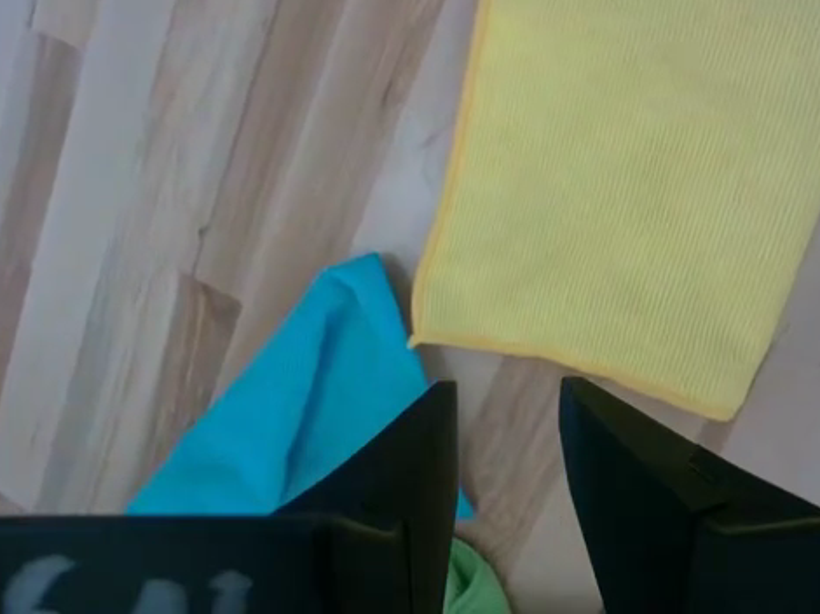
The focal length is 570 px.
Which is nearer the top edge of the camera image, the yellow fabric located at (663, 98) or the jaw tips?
the yellow fabric located at (663, 98)
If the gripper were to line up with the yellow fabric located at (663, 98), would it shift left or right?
right
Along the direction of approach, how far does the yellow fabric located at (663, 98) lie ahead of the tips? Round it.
about 15 centimetres
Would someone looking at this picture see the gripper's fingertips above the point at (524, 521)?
yes
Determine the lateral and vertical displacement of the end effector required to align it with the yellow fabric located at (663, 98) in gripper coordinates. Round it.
7 centimetres to the right / 6 centimetres up
